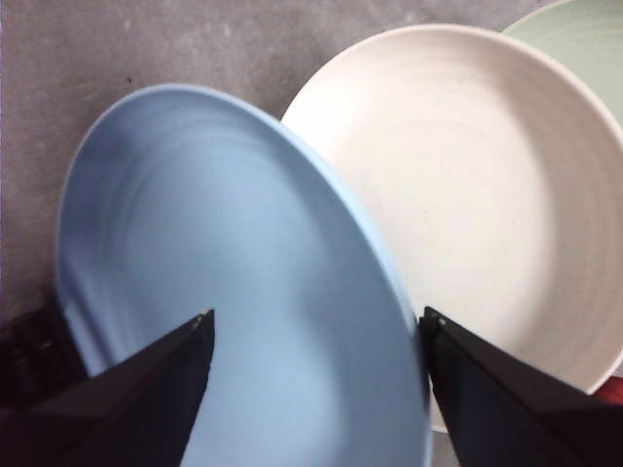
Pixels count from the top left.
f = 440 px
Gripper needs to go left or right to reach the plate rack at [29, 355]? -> The plate rack at [29, 355]? left.
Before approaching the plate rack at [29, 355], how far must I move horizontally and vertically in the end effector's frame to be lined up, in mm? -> The sideways and vertical offset from the gripper's axis to the plate rack at [29, 355] is 150 mm to the left and 68 mm down.
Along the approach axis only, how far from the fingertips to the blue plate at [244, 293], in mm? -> 54 mm.
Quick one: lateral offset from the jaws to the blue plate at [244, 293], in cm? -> About 3.2 cm to the left.
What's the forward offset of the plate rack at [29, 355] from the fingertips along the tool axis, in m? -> Close to 0.078 m.
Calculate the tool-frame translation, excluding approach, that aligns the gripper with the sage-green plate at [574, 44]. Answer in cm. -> Move 17.0 cm to the right and 8.7 cm up.
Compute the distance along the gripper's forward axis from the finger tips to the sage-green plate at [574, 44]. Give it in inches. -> About 8.1 in along the axis.
